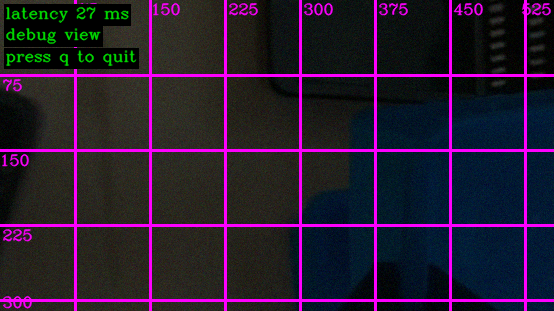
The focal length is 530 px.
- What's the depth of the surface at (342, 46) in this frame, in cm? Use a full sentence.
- The depth of the surface at (342, 46) is 26.2 cm.
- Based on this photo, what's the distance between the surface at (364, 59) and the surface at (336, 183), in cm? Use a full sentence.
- The real-world distance between the surface at (364, 59) and the surface at (336, 183) is approximately 6.3 cm.
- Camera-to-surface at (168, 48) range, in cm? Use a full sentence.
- The camera sees the surface at (168, 48) at a depth of 23.5 cm.
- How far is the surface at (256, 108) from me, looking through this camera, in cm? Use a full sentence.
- The distance from the camera to the surface at (256, 108) is 24.6 cm.
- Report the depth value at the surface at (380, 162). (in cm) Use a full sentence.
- The distance between the lens and the surface at (380, 162) is 9.8 cm.
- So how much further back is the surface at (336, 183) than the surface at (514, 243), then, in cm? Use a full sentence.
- The front-to-back separation from the surface at (514, 243) back to the surface at (336, 183) is 10.0 cm.
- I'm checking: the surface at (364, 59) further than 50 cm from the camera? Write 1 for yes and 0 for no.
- 0
